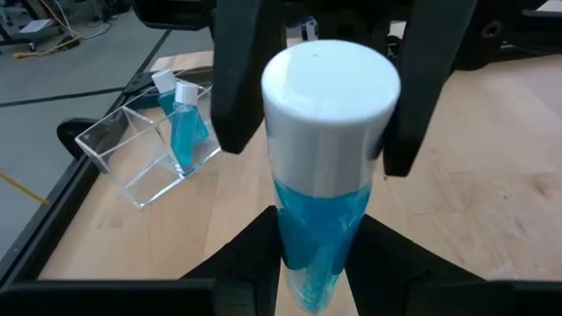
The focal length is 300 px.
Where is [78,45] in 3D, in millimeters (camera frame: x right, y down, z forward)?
(-2191, -1221, 3236)

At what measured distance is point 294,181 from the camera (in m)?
0.062

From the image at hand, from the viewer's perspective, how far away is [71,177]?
339mm

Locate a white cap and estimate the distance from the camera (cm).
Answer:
(328, 132), 5.1 cm

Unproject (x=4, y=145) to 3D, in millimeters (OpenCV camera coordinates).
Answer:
(-1894, -86, 2033)

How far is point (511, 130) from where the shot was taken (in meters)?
0.313

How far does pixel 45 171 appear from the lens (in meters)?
1.761

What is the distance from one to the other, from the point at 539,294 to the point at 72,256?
34.5 cm

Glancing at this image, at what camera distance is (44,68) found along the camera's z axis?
291.1cm

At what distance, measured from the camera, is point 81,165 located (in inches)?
13.99

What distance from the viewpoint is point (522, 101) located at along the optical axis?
0.342m

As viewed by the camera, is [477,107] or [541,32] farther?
[477,107]

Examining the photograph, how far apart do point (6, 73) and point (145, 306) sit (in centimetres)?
406.3

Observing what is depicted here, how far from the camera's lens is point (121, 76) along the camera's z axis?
2517mm

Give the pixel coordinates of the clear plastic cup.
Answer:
(144,155)

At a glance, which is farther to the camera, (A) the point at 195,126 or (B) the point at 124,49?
(B) the point at 124,49

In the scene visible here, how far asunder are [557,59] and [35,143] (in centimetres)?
257.0

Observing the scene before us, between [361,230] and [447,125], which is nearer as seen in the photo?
[361,230]

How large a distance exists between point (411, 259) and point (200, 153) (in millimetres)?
312
